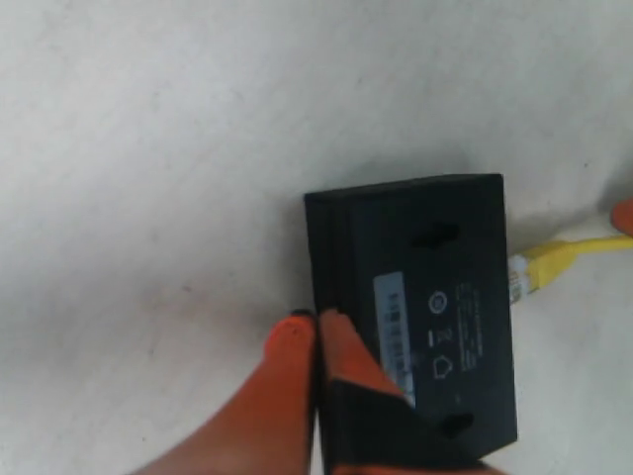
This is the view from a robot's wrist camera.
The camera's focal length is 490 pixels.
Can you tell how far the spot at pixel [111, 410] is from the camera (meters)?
0.123 m

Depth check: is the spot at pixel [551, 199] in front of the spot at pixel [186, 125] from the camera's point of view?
no

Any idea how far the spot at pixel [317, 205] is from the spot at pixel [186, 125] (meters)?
0.040 m

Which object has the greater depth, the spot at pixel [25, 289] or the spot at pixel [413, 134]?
the spot at pixel [413, 134]

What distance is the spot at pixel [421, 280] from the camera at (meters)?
0.126 m

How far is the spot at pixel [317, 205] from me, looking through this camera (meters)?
0.131 m

